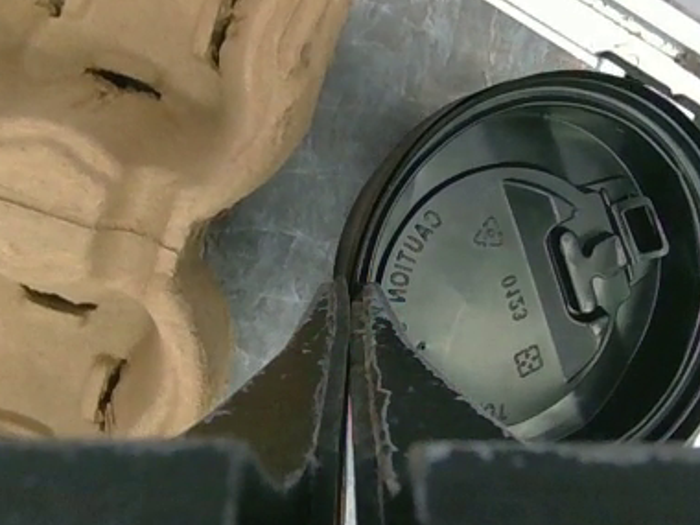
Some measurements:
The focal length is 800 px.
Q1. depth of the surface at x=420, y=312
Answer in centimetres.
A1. I'd say 17.2 centimetres.

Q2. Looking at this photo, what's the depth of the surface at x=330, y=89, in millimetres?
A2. Close to 254 millimetres.

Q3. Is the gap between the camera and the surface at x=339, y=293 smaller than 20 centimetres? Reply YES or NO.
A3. YES.

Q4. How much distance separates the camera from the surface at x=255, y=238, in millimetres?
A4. Close to 261 millimetres.

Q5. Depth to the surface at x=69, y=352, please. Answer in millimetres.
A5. Approximately 228 millimetres.

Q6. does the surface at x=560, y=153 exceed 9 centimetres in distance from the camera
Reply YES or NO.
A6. YES.

